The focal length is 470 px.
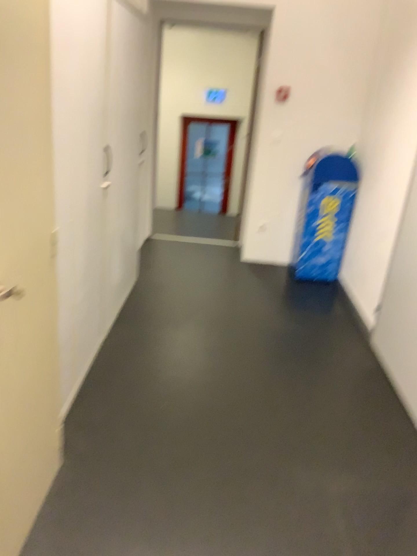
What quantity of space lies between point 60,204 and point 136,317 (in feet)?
5.23

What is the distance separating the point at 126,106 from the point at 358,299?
2.13 metres

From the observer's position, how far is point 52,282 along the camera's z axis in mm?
1547

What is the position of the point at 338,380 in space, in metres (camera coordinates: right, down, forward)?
(0.75, 0.62, 2.67)

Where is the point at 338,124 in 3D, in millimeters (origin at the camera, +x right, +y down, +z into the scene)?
(1122, -1268, 3994)

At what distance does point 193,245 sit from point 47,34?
349 cm

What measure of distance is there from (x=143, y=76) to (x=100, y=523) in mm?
3423

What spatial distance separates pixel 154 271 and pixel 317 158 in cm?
164

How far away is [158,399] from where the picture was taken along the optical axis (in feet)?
7.72

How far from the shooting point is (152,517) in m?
1.69

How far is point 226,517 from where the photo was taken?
1716mm

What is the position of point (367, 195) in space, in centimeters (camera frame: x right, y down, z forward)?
(122, -59, 357)

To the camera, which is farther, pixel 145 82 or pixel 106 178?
pixel 145 82

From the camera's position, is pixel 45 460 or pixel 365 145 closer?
pixel 45 460

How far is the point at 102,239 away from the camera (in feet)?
8.32

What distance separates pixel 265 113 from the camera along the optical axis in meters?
4.06

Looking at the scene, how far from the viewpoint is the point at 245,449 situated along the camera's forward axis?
2.07 m

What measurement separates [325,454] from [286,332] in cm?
115

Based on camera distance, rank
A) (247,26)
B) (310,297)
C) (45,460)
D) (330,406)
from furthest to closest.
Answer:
1. (247,26)
2. (310,297)
3. (330,406)
4. (45,460)

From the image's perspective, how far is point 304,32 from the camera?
3.77 meters

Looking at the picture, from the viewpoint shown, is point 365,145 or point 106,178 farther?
point 365,145

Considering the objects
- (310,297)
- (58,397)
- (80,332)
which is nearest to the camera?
(58,397)

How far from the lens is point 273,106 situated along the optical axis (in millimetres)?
4000
